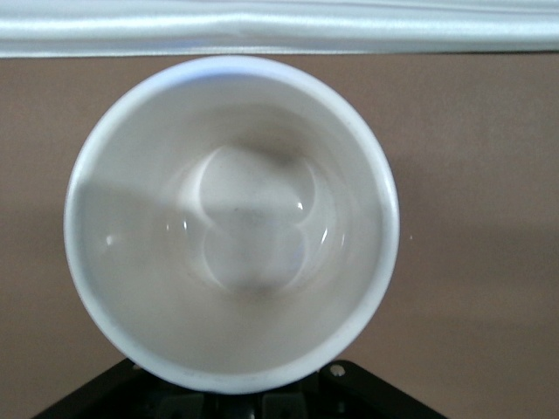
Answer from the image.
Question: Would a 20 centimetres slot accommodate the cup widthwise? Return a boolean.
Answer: true

